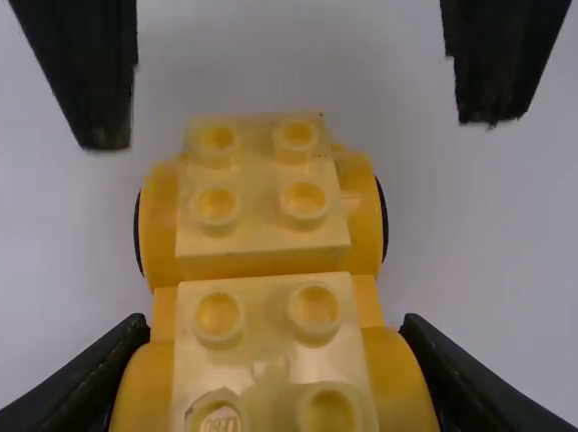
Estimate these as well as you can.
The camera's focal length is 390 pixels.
In the end effector frame, the vertical misalignment between the approach axis and the yellow car at [264, 241] is 3.1 centimeters up.
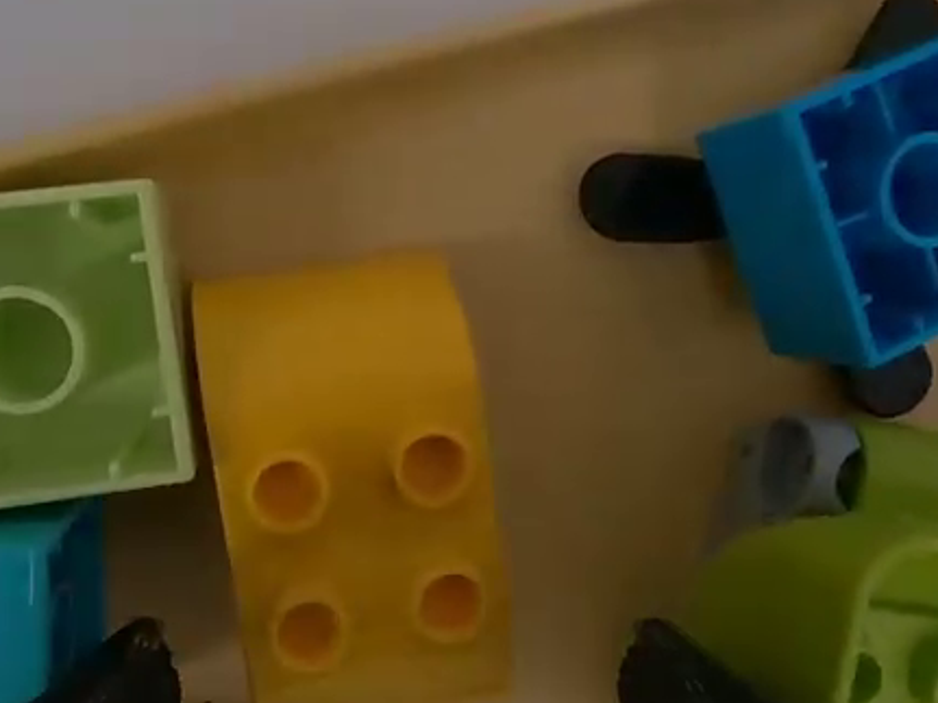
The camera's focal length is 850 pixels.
In the end effector frame, the vertical misalignment between the approach axis and the light green block at [14, 355] is 3.2 centimeters up.
